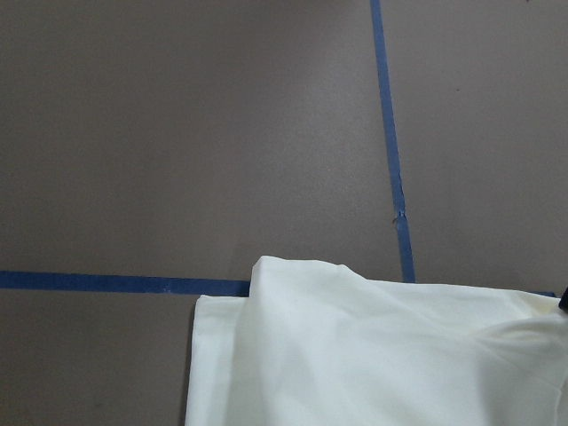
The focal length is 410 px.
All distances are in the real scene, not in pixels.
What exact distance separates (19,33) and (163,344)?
23.9cm

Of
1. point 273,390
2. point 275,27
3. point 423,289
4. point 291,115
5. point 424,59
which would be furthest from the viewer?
point 424,59

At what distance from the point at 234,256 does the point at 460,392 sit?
170 mm

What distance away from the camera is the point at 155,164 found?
11.03 inches

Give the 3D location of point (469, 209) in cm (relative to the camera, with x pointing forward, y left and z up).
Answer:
(33.3, -15.0, 0.5)

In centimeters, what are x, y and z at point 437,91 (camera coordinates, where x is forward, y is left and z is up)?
(36.8, -13.6, 11.0)

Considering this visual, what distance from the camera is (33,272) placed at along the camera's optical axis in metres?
0.24

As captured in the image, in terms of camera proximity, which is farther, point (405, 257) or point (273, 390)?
point (405, 257)

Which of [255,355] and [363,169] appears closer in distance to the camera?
[255,355]

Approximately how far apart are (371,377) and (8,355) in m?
0.21

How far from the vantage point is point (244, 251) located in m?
0.27

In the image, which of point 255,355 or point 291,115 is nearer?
point 255,355

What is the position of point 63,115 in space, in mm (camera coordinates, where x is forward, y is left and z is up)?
(276, 148, 67)

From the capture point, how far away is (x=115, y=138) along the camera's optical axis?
0.28m

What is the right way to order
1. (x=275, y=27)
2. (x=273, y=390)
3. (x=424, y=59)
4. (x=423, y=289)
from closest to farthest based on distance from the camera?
(x=273, y=390), (x=423, y=289), (x=275, y=27), (x=424, y=59)

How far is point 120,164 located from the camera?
10.80 inches

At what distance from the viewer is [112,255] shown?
254 mm

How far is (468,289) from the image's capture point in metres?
0.30

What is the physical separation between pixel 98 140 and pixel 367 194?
19.4 centimetres

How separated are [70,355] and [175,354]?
57 mm

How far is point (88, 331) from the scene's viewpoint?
23.7 cm

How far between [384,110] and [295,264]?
0.16 meters

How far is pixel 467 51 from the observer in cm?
39.5
